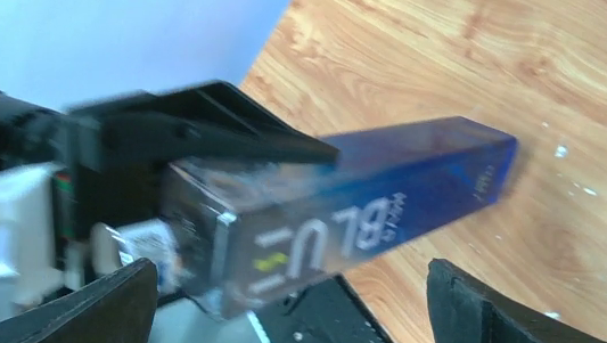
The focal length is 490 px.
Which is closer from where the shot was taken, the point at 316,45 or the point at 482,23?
the point at 482,23

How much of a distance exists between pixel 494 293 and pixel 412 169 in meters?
0.172

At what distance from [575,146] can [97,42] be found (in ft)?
2.025

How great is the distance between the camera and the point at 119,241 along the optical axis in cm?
20.5

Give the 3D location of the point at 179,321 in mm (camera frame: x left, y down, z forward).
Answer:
(184, 224, 715)

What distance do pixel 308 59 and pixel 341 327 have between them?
360mm

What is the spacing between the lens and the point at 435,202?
0.994 feet

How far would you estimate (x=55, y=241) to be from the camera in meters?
0.217

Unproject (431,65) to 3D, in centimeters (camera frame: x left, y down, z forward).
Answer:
(-13.5, -11.1, 52.1)

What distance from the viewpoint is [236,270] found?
200 millimetres

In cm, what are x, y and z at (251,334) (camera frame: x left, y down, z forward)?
(6.4, 20.2, 59.6)

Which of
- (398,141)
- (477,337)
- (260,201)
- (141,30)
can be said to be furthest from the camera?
(141,30)

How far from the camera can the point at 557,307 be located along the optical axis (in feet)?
1.192

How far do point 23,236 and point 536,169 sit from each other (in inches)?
14.76

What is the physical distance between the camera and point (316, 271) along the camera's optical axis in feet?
0.786

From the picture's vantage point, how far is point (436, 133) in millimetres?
339

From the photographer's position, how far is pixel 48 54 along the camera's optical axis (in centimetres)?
68.1

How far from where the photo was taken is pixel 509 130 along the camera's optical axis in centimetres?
43.6

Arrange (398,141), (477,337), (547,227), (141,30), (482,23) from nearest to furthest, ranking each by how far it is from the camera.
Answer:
(477,337), (398,141), (547,227), (482,23), (141,30)

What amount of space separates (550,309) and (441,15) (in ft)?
1.052

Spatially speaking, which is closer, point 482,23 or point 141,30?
point 482,23

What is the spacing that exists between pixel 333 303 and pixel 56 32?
1.682 feet

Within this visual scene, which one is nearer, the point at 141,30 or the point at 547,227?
the point at 547,227
